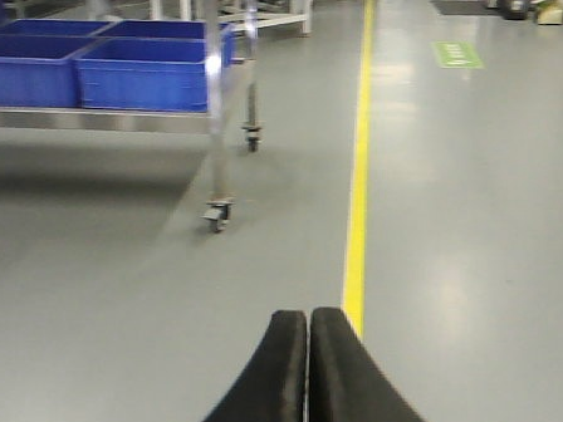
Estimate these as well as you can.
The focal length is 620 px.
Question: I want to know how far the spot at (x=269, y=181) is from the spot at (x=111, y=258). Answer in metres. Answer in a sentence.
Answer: The direct distance between the spot at (x=269, y=181) and the spot at (x=111, y=258) works out to 0.75 meters.

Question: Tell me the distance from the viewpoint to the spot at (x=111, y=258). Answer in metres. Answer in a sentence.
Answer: From the look of it, the spot at (x=111, y=258) is 1.98 meters from the camera.

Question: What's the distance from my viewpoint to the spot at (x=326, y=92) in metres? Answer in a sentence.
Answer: From where the picture was taken, the spot at (x=326, y=92) is about 3.57 meters away.

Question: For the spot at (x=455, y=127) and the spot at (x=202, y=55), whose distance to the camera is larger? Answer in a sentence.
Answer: Of the pair the spot at (x=455, y=127) and the spot at (x=202, y=55), the one farther out is the spot at (x=455, y=127).

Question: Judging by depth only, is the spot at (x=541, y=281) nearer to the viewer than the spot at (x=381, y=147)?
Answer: Yes.

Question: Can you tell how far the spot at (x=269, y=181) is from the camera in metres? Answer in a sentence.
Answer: Measured from the camera, the spot at (x=269, y=181) is 2.50 meters away.

